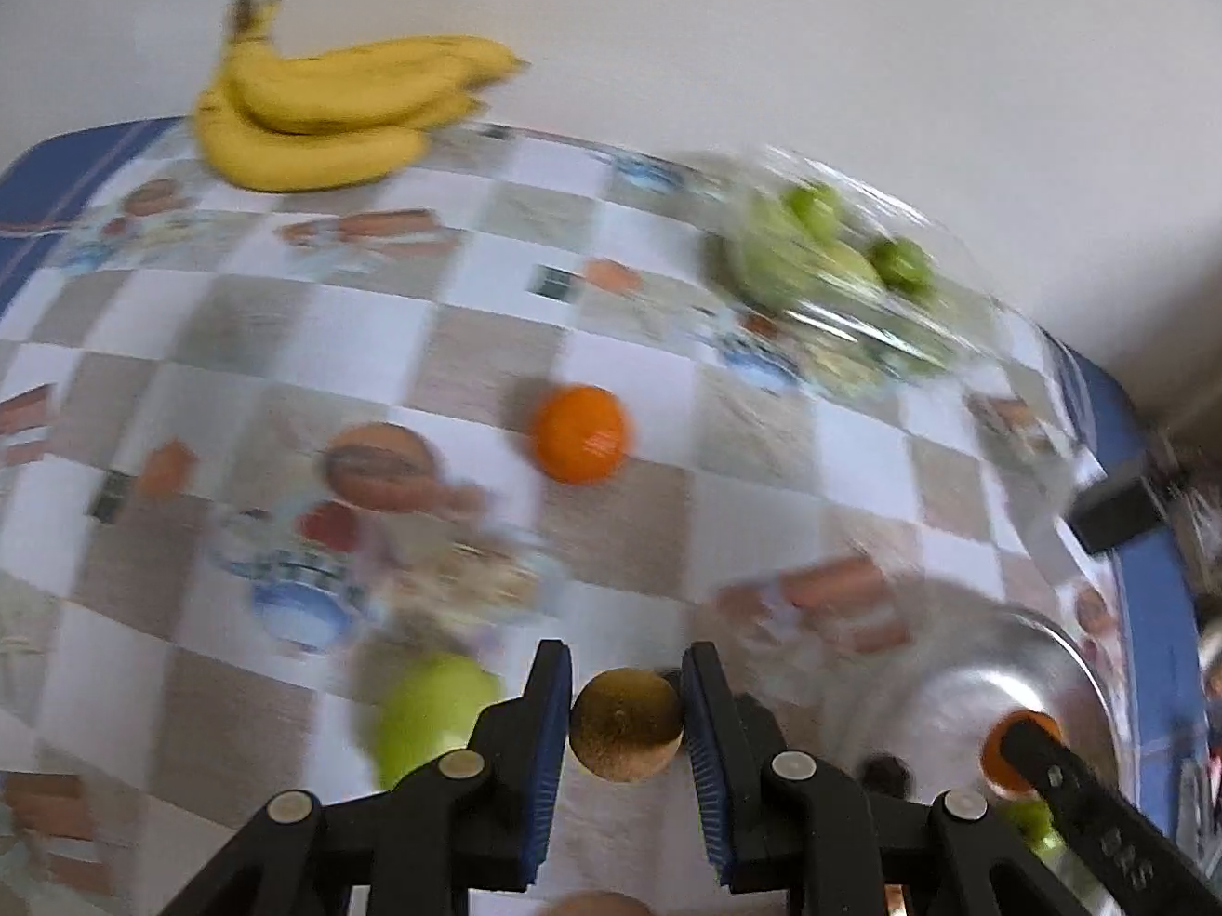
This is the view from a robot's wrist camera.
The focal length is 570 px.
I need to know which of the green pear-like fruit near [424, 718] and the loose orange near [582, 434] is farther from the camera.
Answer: the loose orange
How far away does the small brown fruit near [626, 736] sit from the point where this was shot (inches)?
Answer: approximately 4.4 in
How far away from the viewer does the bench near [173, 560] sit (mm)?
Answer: approximately 181 mm
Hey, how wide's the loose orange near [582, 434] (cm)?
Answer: approximately 4.1 cm
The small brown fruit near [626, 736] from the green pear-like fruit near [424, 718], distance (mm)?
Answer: approximately 77 mm
